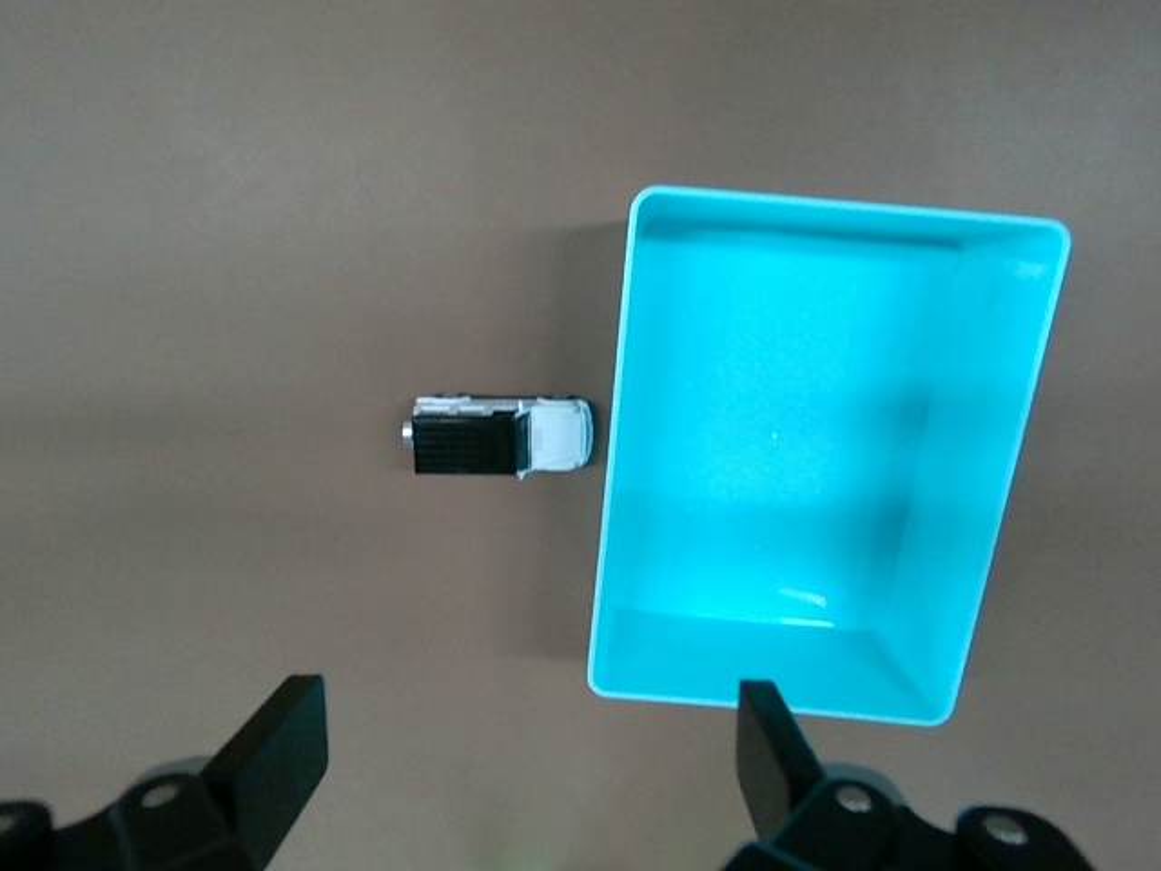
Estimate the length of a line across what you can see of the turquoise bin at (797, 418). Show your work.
True span: about 23.7 cm
Edges: (610, 438), (1013, 475)
Apparent span = sqrt((1013 - 610)^2 + (475 - 438)^2) = 405 px
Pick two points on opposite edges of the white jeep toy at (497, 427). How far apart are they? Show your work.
True span: about 4.9 cm
Edges: (496, 475), (499, 397)
Apparent span = sqrt((499 - 496)^2 + (475 - 397)^2) = 78 px
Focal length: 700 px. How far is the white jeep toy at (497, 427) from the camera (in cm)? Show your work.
Distance from the camera = focal length * true span / apparent span = 700 * 4.9 / 78 = 44.0 cm
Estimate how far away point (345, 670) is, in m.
0.523
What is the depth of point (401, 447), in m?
0.471
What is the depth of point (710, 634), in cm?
49.6
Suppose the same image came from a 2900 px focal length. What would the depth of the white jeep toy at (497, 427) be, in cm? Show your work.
Distance from the camera = focal length * true span / apparent span = 2900 * 4.9 / 78 = 182.2 cm
